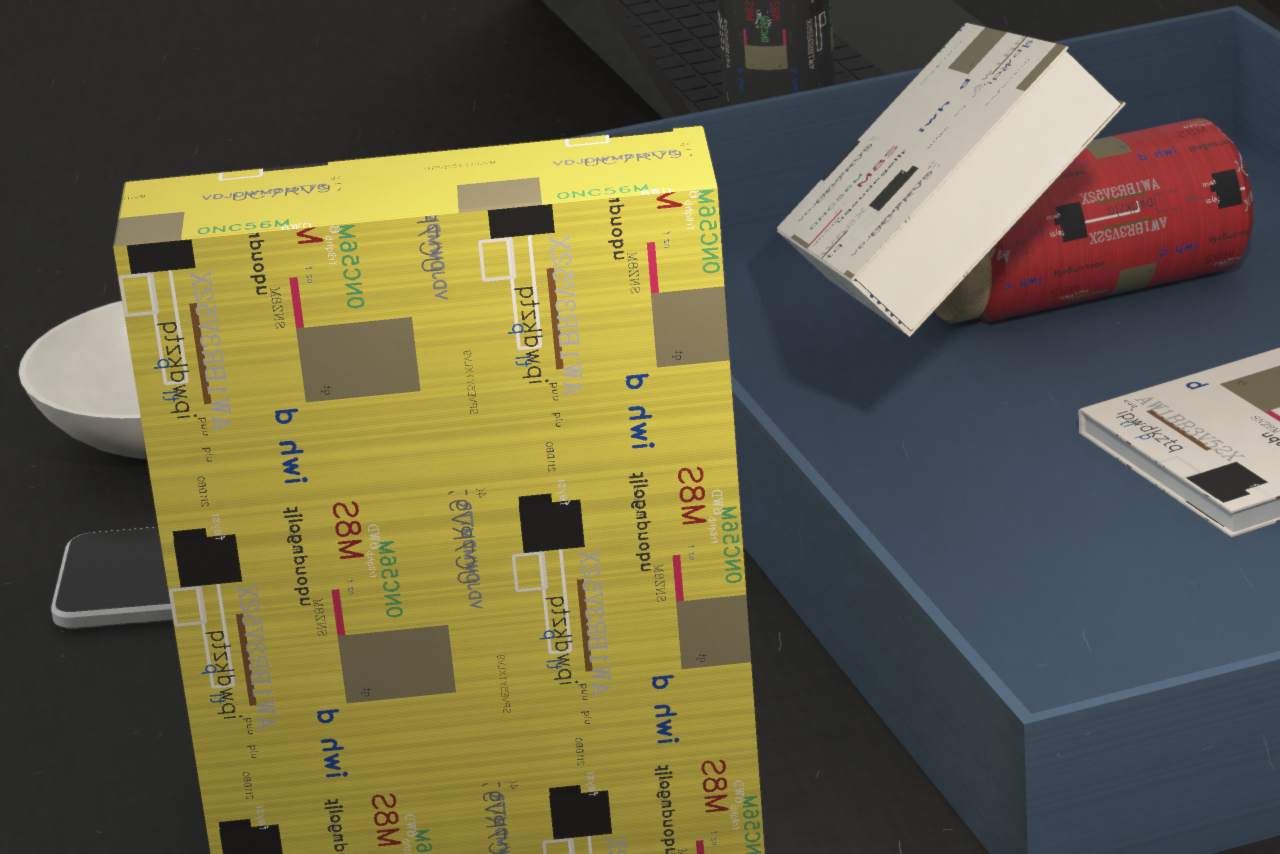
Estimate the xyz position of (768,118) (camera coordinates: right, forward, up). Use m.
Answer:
(0.066, 1.710, 0.157)

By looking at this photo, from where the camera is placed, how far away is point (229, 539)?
3.553 feet

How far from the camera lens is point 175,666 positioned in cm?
139.3

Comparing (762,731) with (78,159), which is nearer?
(762,731)

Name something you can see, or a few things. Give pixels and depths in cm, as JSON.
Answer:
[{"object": "book", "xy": [948, 170], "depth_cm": 142.0}]

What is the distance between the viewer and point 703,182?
1043 millimetres

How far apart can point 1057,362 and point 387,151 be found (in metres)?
0.476

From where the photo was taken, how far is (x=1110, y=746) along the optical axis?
118.0 centimetres

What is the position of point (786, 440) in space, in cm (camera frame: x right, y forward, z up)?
(6.0, 136.9, -0.6)

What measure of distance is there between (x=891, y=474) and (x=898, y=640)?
0.735 ft

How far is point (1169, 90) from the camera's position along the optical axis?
178.1 cm

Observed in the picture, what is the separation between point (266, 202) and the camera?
3.462ft

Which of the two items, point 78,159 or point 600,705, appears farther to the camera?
point 78,159

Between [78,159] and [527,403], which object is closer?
[527,403]

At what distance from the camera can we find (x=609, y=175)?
105.4 cm

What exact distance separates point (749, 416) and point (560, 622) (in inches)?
12.17

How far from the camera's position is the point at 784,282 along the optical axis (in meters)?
1.682

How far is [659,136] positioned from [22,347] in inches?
27.13
